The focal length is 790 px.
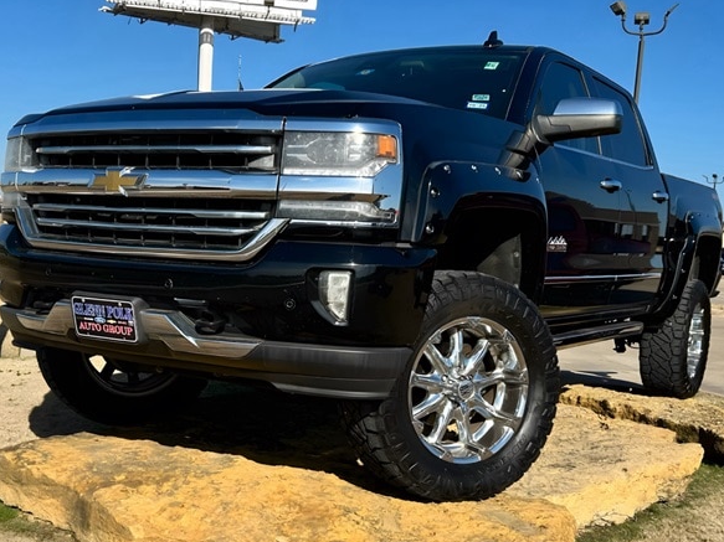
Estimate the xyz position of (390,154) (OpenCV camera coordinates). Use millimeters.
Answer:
(96, -392, 2668)

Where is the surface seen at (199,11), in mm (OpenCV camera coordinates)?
(-6856, -10934, 33470)

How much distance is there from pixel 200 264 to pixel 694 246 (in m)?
4.19

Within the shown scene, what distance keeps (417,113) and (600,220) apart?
5.95 ft

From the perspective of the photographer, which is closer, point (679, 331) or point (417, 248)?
point (417, 248)

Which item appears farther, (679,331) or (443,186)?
(679,331)

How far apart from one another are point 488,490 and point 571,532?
1.10 ft

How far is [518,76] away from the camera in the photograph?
3.84 m

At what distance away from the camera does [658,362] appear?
221 inches

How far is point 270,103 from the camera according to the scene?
2754mm

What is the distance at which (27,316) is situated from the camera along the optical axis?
3.08 meters

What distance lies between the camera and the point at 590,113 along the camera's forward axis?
3.49 metres

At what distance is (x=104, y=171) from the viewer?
2.93 metres

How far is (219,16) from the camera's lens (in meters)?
34.0

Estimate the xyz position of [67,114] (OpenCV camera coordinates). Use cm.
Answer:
(-116, -62, 312)

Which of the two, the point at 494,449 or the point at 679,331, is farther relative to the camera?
the point at 679,331

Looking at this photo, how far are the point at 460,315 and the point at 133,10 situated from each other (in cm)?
3418

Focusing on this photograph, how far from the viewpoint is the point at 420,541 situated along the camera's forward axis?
259 cm

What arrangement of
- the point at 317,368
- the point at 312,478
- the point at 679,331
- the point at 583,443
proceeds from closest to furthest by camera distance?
the point at 317,368 < the point at 312,478 < the point at 583,443 < the point at 679,331

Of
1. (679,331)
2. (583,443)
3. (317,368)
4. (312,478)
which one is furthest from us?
(679,331)

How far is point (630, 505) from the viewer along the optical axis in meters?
3.55

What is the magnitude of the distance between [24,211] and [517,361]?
2.07 m

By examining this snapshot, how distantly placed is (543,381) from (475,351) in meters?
0.35
